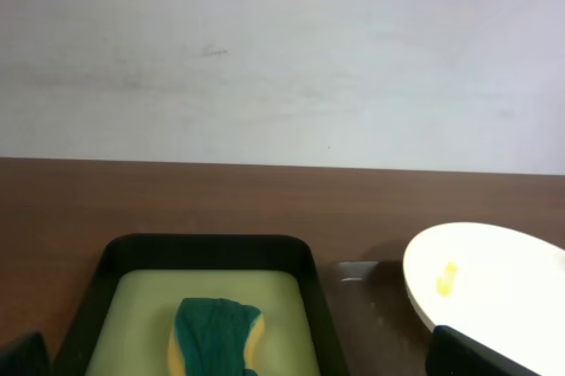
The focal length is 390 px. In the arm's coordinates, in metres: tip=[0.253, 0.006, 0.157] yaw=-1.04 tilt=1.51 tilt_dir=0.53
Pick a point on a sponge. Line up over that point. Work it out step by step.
Sponge: at (220, 325)
Going straight down, the gripper lands: below the image
Offset right in the image ≈ -0.011 m
Offset up in the image ≈ 0.140 m
Image right, in the arm's axes = (cos(yaw), sin(yaw)) = (cos(-1.04), sin(-1.04)) = (0.506, -0.862)
Image up, in the arm's axes = (-sin(yaw), cos(yaw)) = (0.862, 0.506)
Move = offset right × image right + offset up × image up = -0.011 × (0.506, -0.862) + 0.140 × (0.862, 0.506) = (0.115, 0.080) m
New position = tip + move = (0.253, 0.006) + (0.115, 0.080) = (0.368, 0.086) m
Length of the move = √(0.115² + 0.080²) = 0.140 m
Lined up already (within 0.02 m)? 0.140 ≥ 0.02, so no
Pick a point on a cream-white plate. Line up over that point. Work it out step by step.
Cream-white plate: at (498, 285)
Going straight down, the gripper lands: below the image
Offset right in the image ≈ 0.258 m
Offset up in the image ≈ 0.226 m
Image right, in the arm's axes = (cos(yaw), sin(yaw)) = (cos(-1.04), sin(-1.04)) = (0.506, -0.862)
Image up, in the arm's axes = (-sin(yaw), cos(yaw)) = (0.862, 0.506)
Move = offset right × image right + offset up × image up = 0.258 × (0.506, -0.862) + 0.226 × (0.862, 0.506) = (0.325, -0.108) m
New position = tip + move = (0.253, 0.006) + (0.325, -0.108) = (0.578, -0.102) m
Length of the move = √(0.325² + (-0.108)²) = 0.342 m
Lined up already (within 0.02 m)? 0.342 ≥ 0.02, so no
